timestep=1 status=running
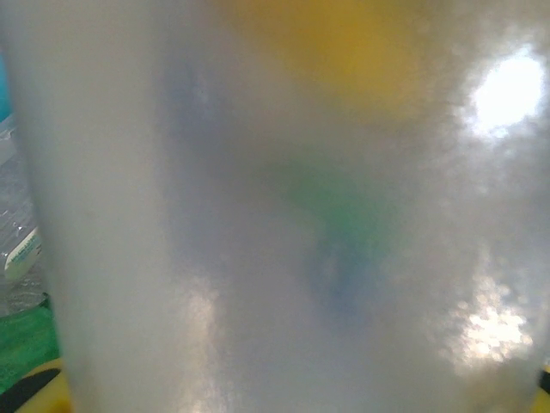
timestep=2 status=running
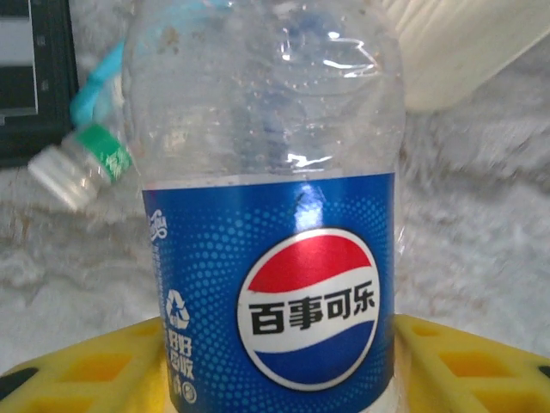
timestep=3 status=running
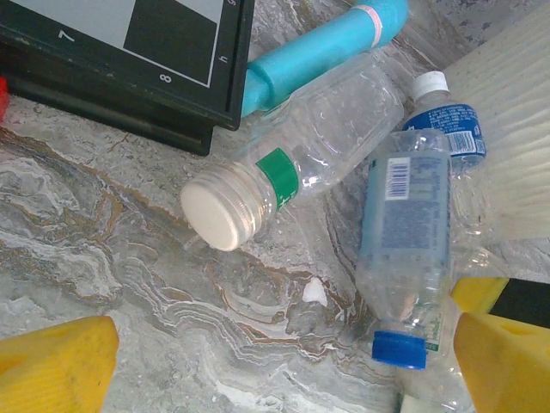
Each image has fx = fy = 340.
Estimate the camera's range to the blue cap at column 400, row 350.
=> About 7.9 in.
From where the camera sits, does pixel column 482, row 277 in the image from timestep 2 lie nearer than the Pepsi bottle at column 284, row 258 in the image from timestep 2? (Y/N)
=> N.
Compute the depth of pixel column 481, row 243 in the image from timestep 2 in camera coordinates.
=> It's about 12.7 in away.
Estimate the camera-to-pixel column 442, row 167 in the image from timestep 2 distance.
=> About 13.7 in from the camera.
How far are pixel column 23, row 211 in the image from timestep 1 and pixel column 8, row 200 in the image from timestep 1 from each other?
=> I'd say 0.4 in.
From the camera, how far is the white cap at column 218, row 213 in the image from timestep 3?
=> It's about 6.0 in away.
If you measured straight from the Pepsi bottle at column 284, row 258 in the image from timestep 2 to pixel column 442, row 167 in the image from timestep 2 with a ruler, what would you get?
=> roughly 13.5 in
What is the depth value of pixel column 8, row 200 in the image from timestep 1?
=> Maybe 7.2 in.
